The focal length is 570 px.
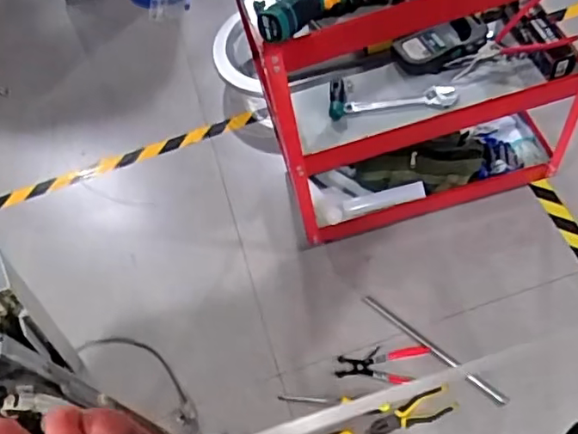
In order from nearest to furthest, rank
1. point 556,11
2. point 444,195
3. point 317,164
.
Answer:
point 317,164 → point 444,195 → point 556,11

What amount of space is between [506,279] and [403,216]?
0.26m

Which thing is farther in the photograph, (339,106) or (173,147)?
(173,147)

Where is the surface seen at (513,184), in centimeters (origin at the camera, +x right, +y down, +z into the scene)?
(50.5, -7.3, 127.2)

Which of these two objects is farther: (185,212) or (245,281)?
(185,212)

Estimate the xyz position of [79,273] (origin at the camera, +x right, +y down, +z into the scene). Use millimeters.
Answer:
(-532, 144, 1449)

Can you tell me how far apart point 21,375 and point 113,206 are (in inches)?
34.29

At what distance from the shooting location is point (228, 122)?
1.61 meters

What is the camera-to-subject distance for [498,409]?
114.0 cm

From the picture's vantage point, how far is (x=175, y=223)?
152.6 centimetres

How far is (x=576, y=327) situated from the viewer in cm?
114.8

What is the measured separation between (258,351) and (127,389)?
12.35 inches

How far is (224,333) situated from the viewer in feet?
4.18

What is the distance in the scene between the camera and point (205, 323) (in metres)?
1.29

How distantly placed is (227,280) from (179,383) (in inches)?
9.84

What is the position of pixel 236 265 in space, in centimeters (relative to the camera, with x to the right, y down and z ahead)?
(-12.5, 11.7, 136.3)

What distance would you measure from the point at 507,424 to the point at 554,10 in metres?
1.01

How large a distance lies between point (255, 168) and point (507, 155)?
2.135 feet

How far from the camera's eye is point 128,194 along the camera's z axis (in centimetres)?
150.2

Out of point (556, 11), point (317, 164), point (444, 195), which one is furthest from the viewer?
point (556, 11)

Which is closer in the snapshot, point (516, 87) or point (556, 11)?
point (516, 87)

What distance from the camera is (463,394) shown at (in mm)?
1167

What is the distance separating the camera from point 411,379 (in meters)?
1.20
